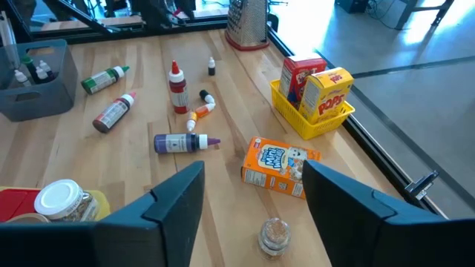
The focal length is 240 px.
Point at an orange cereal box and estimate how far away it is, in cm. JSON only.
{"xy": [271, 170], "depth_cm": 38.5}
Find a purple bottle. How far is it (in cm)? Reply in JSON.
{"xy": [172, 143], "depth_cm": 43.5}
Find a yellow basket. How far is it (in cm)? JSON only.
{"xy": [309, 130], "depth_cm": 46.0}
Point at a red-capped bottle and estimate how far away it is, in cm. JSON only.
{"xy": [177, 81], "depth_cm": 47.3}
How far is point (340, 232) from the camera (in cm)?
7.7
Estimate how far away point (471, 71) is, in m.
2.27
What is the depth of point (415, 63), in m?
2.36
